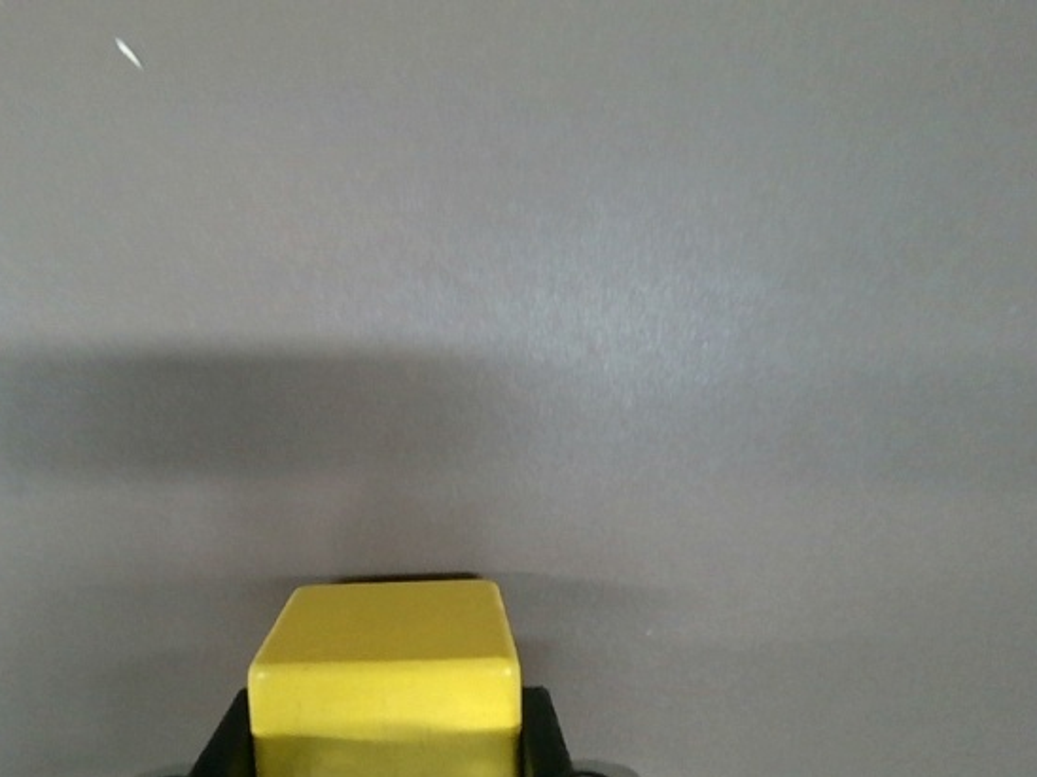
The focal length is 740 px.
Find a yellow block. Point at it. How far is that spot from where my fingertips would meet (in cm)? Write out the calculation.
Where the fingertips would meet: pixel (393, 723), depth: about 16.4 cm
Yellow block: pixel (385, 685), depth: about 13.1 cm
Forward = object depth - fingertip depth = 13.1 - 16.4 = -3.3 cm
Right of the fingertips: about 0.1 cm
Down from the fingertips: about -1.9 cm
Total distance = sqrt(forward^2 + right^2 + down^2) = sqrt((-3.3)^2 + 0.1^2 + (-1.9)^2) = 3.8 cm
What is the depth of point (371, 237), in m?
0.170
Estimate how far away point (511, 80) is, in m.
0.166
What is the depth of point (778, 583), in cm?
18.3
